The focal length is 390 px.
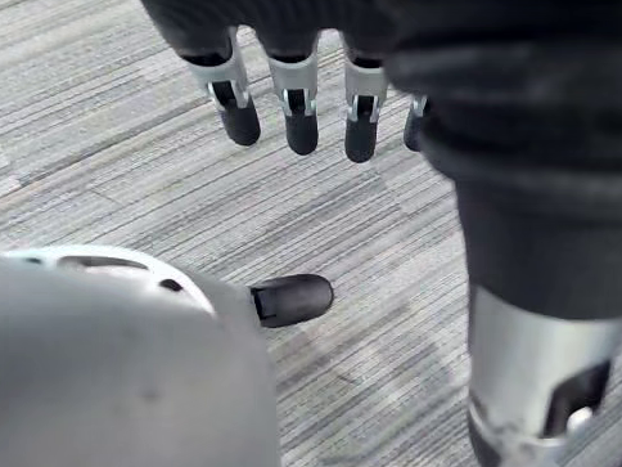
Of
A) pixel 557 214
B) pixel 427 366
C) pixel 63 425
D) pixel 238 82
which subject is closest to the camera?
pixel 557 214

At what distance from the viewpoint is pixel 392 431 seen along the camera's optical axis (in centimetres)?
53.5

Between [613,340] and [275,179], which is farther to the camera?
[275,179]

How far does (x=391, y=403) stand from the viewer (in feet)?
1.779

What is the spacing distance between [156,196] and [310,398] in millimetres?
368

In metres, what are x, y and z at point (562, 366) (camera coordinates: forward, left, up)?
(0.059, -0.040, -0.021)

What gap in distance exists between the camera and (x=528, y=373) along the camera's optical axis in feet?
0.210

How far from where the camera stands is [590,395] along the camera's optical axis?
8.4 cm

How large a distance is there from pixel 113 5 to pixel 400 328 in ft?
2.269

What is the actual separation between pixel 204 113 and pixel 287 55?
56.7 centimetres

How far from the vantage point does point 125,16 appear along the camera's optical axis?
65.9 cm

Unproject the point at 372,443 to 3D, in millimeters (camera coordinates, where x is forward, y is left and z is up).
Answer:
(532, -84, -286)

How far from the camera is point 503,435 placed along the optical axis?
96mm

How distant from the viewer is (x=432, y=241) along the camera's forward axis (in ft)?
1.932

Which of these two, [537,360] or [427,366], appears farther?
[427,366]

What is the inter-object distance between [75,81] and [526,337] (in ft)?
2.443

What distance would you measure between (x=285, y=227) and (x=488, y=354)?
52.7cm

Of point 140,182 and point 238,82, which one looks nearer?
point 238,82

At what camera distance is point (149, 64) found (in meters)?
0.643

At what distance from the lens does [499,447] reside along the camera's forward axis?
0.099 meters

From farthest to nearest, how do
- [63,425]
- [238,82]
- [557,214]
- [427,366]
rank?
[427,366] > [63,425] > [238,82] > [557,214]

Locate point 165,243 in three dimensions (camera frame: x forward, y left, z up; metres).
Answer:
(0.588, 0.210, -0.014)
